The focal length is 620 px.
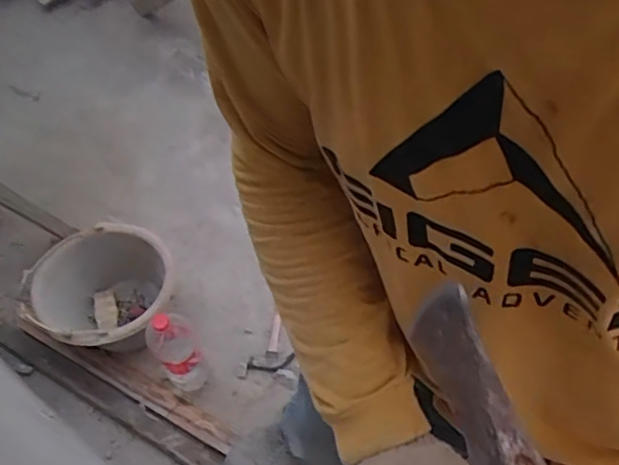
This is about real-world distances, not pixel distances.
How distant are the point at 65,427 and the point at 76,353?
18.9 cm

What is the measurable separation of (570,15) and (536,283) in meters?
0.162

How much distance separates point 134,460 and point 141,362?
0.203 metres

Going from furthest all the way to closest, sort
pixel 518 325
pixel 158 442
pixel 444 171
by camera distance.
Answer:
pixel 158 442, pixel 518 325, pixel 444 171

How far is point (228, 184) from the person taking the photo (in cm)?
154.8

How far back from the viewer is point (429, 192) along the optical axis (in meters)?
0.305

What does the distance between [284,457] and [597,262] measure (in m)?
1.022

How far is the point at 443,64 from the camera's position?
0.241 meters

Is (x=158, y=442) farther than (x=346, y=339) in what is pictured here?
Yes

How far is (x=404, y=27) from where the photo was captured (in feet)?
0.799

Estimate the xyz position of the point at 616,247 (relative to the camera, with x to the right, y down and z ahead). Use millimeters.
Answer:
(128, 6, 257)

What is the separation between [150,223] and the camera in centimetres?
154.3

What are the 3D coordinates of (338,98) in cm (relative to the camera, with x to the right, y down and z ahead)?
(1.4, -6.6, 30.6)

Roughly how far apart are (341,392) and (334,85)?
24.0 cm

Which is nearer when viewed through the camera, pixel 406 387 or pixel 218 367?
pixel 406 387

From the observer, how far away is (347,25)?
26.4cm

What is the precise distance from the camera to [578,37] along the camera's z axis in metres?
0.200

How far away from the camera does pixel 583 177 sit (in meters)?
0.241

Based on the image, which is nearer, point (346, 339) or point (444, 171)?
point (444, 171)

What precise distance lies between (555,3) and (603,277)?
137 mm

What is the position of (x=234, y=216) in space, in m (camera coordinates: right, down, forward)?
(-0.181, -0.040, 1.502)

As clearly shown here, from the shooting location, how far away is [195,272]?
147.7cm

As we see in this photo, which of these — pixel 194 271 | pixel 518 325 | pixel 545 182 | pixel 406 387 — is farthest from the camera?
pixel 194 271
